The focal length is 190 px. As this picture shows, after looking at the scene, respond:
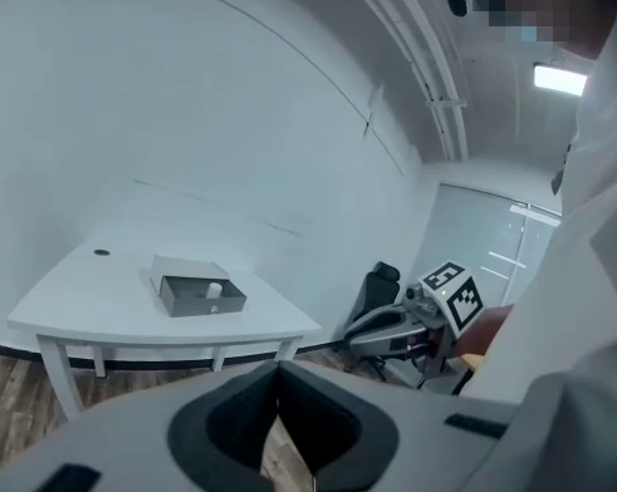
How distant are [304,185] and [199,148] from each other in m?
0.661

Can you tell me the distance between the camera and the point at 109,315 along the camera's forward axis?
0.818 feet

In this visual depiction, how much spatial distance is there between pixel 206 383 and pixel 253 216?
101.1 centimetres

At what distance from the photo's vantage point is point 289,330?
0.565 metres

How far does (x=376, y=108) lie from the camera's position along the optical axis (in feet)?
5.060

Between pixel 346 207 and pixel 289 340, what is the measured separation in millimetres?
1178

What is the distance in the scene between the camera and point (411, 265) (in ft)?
7.918

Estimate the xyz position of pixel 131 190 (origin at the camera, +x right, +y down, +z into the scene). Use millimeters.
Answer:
(-718, -263, 577)

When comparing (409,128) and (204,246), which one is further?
(409,128)

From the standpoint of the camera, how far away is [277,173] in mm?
1053

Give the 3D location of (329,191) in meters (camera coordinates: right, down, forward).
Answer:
(0.158, -0.394, 1.374)

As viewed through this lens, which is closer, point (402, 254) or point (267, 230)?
point (267, 230)

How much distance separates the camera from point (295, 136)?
3.530 ft

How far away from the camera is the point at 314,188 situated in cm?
127.2

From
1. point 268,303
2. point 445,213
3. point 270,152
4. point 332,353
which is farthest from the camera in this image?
point 445,213

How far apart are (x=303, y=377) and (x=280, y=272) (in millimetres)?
1187

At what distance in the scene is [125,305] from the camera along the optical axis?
30.4 cm

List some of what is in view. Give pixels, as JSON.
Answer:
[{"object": "plain white wall", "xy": [122, 102]}]
